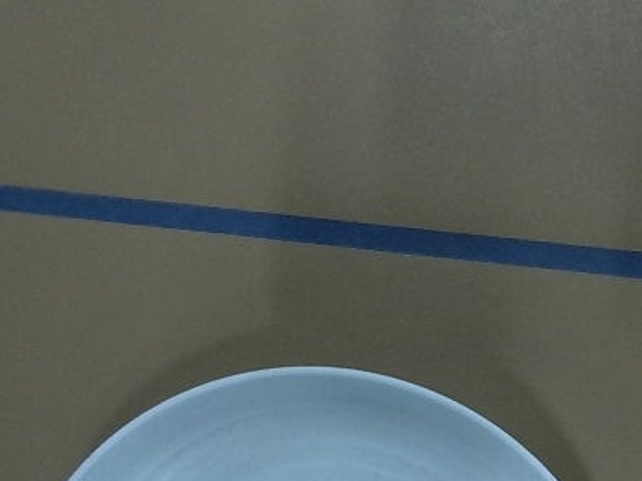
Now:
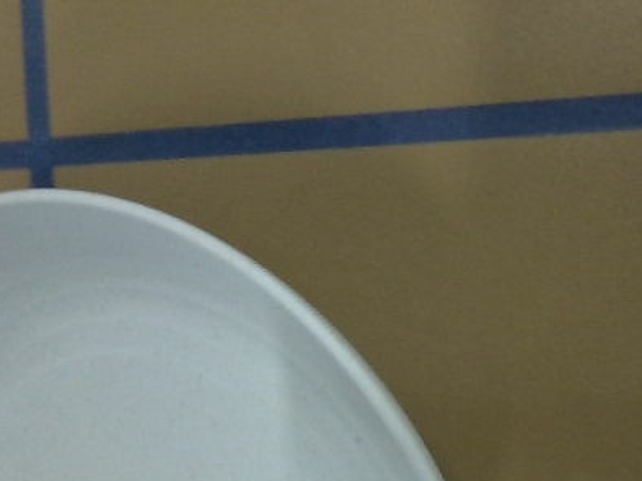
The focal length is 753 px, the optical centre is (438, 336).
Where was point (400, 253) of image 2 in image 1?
[225, 319]
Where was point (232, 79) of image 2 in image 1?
[101, 158]
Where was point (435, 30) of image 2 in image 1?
[273, 153]
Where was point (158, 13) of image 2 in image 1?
[43, 93]
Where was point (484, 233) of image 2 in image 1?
[294, 313]
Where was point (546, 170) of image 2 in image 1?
[345, 272]
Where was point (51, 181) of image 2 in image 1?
out of view
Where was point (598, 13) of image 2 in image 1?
[395, 166]
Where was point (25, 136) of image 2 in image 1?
out of view
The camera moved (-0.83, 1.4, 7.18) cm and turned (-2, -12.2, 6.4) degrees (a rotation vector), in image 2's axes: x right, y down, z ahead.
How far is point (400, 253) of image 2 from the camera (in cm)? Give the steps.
Match in image 1: (225, 319)
Lens distortion: small
Corrected for the turn = (225, 319) rotated by (2, 12.2, -6.4) degrees = (388, 308)
Disparity in y = 308 - 253 = 55 px
Pixels from centre = 308 - 336 = -28 px
Depth = (focal length * move down - pixels from centre * move ahead) / disparity = (753 * 1.4 - (-28) * 7.18) / 55 = (1054.2 - (-201.04)) / 55 = 1255.24 / 55 = 22.8 cm
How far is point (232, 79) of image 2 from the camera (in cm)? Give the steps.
Match in image 1: (101, 158)
Lens distortion: small
Corrected for the turn = (101, 158) rotated by (2, 12.2, -6.4) degrees = (260, 171)
Disparity in y = 171 - 79 = 92 px
Pixels from centre = 171 - 336 = -165 px
Depth = (focal length * move down - pixels from centre * move ahead) / disparity = (753 * 1.4 - (-165) * 7.18) / 92 = (1054.2 - (-1184.7)) / 92 = 2238.9 / 92 = 24.3 cm
